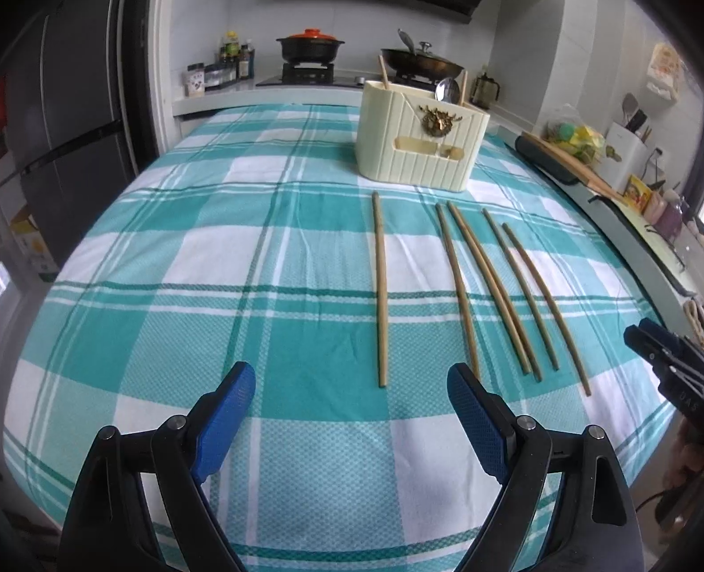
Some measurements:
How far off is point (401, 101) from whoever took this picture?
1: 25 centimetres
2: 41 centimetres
1

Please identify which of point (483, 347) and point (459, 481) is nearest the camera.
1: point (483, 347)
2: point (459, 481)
2

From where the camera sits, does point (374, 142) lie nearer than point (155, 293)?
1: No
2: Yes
1

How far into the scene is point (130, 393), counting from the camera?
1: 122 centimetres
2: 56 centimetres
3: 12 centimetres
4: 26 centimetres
3

